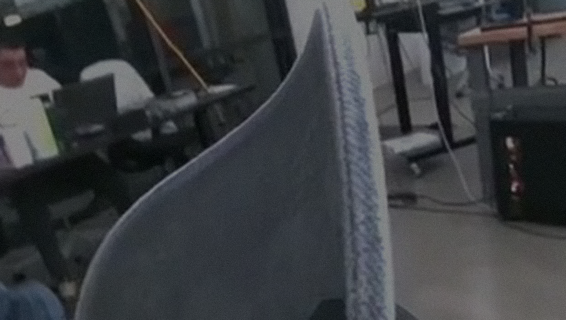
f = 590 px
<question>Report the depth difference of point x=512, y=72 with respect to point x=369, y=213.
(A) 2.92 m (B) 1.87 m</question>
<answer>A</answer>
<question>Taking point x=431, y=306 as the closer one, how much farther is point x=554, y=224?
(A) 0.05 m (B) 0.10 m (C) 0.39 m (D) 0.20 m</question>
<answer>C</answer>
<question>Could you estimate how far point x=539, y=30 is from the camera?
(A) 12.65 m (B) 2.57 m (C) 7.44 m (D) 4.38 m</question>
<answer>B</answer>
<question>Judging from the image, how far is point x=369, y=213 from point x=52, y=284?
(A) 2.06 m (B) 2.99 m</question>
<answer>B</answer>
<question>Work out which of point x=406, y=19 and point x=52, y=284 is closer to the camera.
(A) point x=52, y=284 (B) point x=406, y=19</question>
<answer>A</answer>
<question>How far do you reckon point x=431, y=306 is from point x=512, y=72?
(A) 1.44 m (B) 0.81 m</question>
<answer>A</answer>
